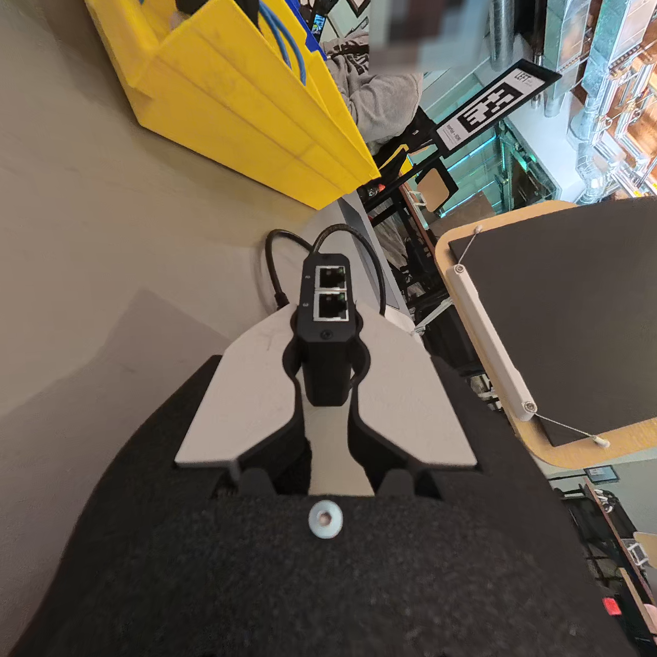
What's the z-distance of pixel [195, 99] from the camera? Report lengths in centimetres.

19.5

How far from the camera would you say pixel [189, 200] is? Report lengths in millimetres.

210

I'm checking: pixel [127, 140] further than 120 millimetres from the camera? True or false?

True.

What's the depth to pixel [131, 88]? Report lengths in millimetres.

183

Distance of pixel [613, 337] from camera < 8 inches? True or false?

False.

